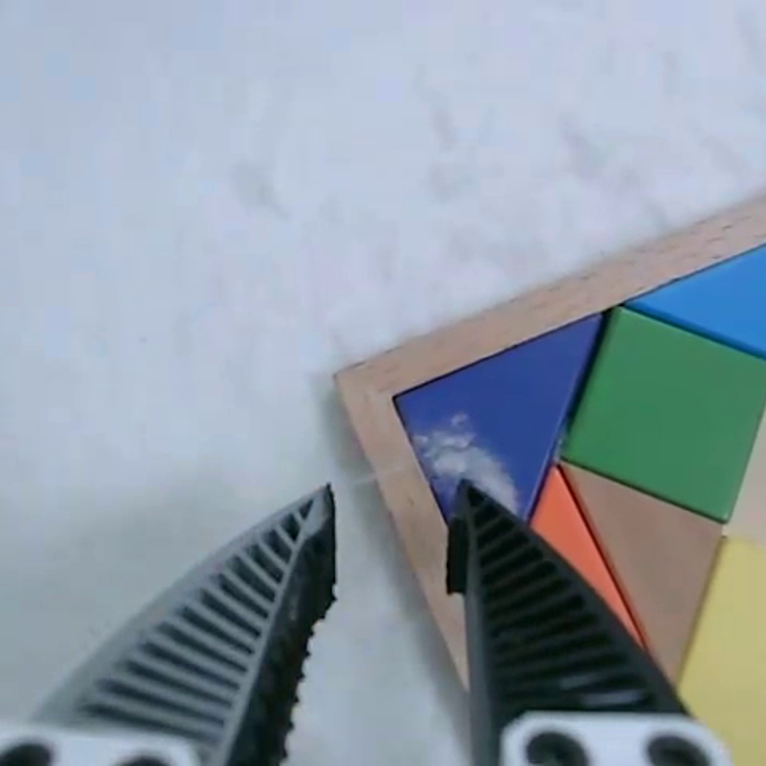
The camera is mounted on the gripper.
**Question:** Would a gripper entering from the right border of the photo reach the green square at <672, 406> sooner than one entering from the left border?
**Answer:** yes

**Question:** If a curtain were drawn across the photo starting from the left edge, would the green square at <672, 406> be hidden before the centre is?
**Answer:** no

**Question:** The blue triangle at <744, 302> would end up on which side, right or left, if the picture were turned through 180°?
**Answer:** left

